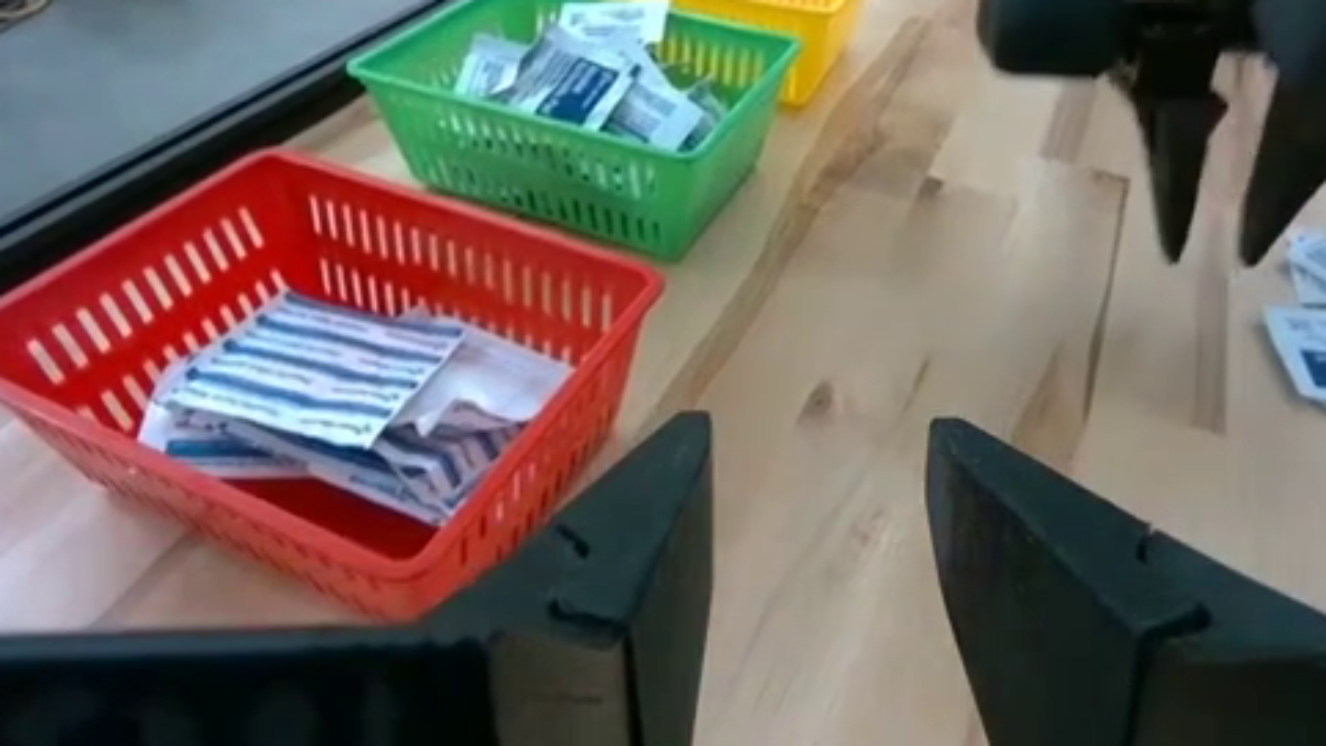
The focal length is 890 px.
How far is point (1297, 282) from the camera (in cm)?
35.9
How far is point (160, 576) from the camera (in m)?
0.24
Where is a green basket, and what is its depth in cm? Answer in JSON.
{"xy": [609, 188], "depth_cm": 33.1}
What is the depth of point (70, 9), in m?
2.46
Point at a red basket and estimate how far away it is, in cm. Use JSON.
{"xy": [290, 221], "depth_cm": 30.0}
